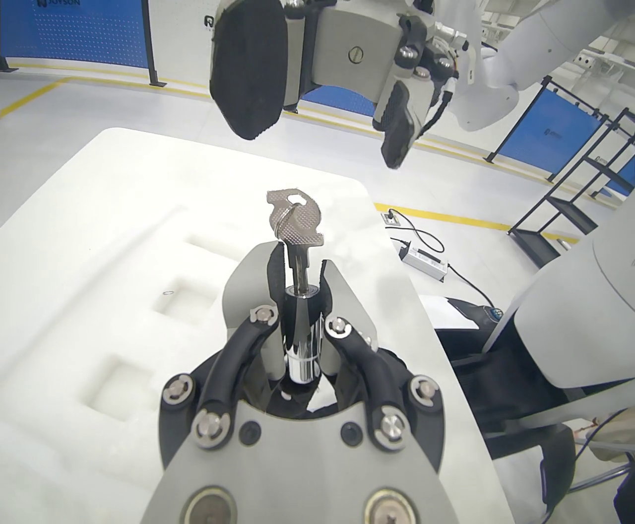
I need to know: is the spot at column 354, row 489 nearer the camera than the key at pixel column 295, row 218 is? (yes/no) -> Yes
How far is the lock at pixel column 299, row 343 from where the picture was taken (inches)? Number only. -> 4.4
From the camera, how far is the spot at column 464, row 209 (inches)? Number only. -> 84.7
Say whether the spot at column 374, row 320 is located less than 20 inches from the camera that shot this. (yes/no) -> Yes
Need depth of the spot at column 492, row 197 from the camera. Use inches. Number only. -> 98.1
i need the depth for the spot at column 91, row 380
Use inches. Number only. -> 6.8
